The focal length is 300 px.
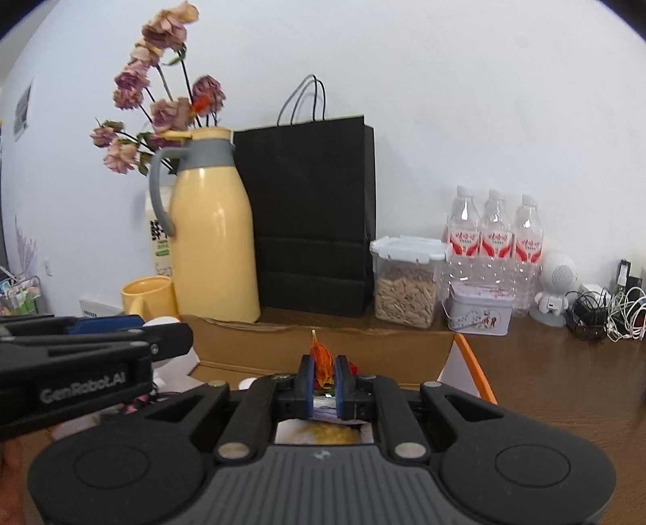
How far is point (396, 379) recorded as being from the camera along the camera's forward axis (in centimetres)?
32.2

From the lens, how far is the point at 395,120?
48.4 centimetres

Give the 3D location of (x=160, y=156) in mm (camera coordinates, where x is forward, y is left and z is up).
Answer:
(329, 219, 180)

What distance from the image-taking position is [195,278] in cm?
41.1

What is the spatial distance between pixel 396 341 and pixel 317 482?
0.891 feet

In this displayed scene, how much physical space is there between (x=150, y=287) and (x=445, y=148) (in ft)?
1.92

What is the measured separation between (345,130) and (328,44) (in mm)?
261

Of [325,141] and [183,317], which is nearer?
[183,317]

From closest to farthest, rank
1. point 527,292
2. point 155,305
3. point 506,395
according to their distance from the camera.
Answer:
point 506,395 → point 155,305 → point 527,292

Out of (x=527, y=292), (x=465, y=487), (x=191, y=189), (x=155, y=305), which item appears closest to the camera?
(x=465, y=487)

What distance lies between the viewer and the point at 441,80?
428 mm

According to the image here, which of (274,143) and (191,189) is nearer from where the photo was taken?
(191,189)

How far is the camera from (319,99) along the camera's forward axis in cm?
50.6

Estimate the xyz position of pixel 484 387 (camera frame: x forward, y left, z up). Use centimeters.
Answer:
(20.5, -12.7, -7.5)

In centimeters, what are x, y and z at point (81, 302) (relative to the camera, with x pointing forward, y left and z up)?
(100.5, 106.7, -4.9)

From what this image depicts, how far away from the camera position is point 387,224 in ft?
1.83

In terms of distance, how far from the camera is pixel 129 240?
0.79 meters

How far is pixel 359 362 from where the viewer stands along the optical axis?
32.2cm

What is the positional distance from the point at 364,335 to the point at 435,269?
7.19 inches

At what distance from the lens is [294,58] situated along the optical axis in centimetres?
48.7

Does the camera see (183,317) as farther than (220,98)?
No

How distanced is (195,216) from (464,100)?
0.51 m

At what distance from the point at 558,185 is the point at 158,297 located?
74.3cm
